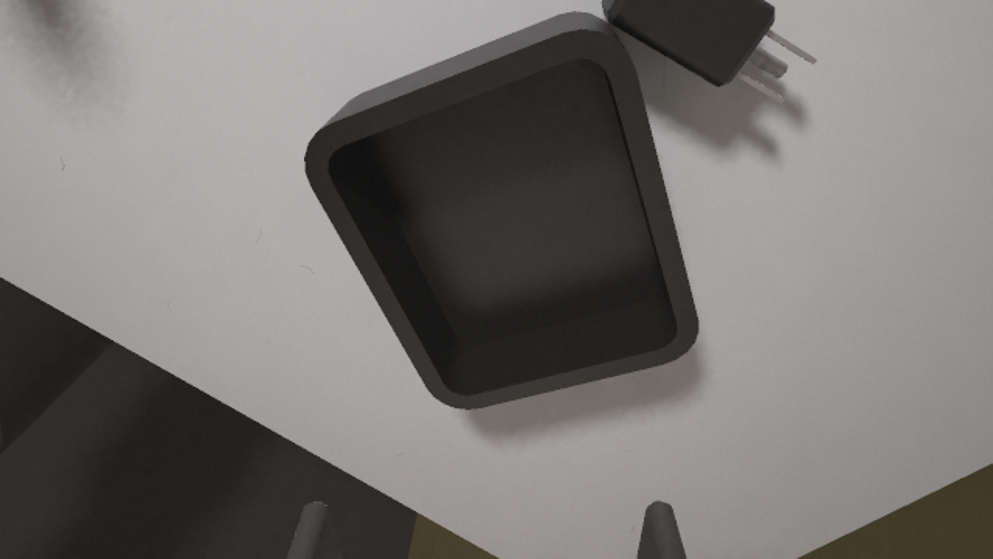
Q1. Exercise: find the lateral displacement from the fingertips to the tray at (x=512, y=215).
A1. Right by 0.006 m.

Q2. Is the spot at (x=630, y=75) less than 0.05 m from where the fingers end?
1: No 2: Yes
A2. 1

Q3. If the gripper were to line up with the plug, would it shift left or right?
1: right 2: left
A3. 1

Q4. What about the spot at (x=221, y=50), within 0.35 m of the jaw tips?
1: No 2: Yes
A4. 2

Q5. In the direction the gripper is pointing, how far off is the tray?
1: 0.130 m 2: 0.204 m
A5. 1

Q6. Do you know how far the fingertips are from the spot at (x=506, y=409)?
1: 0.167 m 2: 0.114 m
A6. 1

